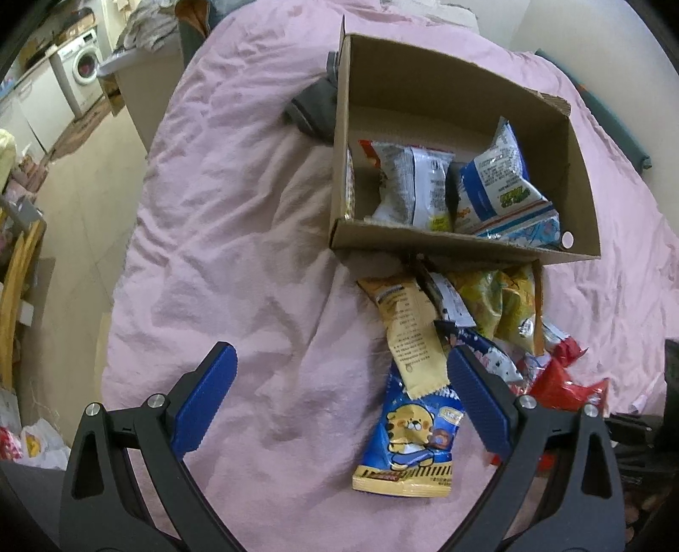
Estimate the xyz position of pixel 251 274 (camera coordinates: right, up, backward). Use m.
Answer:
(-0.072, -0.002, -0.202)

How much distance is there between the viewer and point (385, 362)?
0.596 feet

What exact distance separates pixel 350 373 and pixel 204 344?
11.3 cm

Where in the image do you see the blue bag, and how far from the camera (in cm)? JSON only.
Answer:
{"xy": [409, 442], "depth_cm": 14.3}

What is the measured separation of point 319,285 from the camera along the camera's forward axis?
0.687ft

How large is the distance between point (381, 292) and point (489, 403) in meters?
0.132

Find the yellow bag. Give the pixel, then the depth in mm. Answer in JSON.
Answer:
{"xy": [509, 306], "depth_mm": 174}

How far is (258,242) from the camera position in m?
0.216

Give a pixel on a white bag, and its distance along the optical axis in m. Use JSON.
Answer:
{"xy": [413, 187], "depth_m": 0.208}

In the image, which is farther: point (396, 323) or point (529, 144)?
point (529, 144)

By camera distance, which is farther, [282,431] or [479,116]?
[479,116]

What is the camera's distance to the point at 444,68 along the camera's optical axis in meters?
0.184

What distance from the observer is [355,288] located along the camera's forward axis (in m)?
0.214

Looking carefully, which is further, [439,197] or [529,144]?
[529,144]

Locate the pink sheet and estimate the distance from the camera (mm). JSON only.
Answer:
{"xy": [238, 221], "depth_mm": 225}

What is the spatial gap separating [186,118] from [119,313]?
241 millimetres

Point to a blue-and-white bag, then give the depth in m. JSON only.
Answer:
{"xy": [496, 183], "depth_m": 0.180}

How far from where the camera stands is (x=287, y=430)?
16.2cm

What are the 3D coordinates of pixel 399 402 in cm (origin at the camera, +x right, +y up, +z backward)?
(3.9, -8.6, -15.6)

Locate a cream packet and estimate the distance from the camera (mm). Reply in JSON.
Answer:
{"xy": [409, 336], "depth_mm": 171}

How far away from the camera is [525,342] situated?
16.5cm

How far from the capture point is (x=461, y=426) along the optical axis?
17.2 cm

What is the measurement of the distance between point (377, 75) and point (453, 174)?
12.9cm
